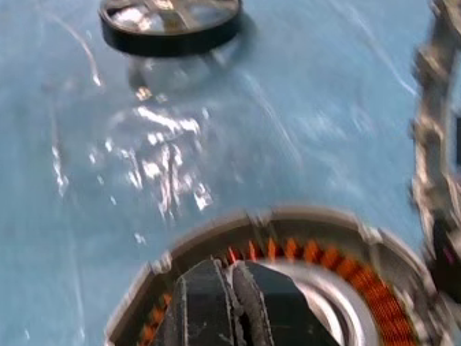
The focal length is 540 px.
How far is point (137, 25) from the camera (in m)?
0.310
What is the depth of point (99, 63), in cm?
35.0
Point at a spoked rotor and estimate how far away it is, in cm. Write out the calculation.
Location: (170, 14)
Edge pixels: (100, 22), (241, 14)
Apparent size = √((241 − 100)² + (22 − 14)²) = 141 px
Physical size ≈ 8.2 cm
Distance from the camera = focal length × physical size ÷ apparent size = 540 × 8.2 ÷ 141 = 31.4 cm
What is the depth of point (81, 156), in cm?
29.0
